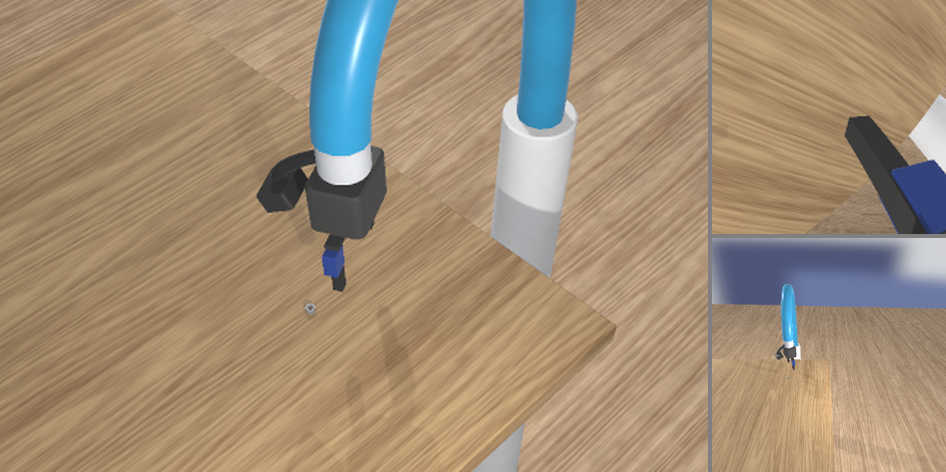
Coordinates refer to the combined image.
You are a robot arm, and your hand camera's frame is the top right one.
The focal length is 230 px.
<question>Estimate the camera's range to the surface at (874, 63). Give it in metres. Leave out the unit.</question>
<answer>0.155</answer>
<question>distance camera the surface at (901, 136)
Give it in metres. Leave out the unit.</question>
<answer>0.212</answer>
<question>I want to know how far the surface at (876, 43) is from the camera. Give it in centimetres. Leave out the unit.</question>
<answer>14.8</answer>
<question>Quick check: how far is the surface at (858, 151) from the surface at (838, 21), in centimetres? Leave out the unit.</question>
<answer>7.6</answer>
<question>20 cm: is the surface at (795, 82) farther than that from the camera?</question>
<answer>No</answer>
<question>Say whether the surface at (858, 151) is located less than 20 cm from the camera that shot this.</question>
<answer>Yes</answer>
